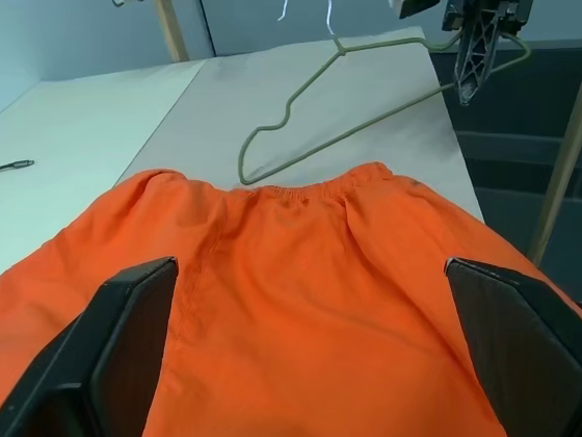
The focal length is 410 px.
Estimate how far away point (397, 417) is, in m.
0.214
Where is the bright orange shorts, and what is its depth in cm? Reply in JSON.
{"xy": [316, 351], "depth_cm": 25.7}
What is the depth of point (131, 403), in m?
0.074
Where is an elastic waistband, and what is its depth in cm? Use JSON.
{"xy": [369, 172], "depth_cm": 36.8}
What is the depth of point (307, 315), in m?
0.279
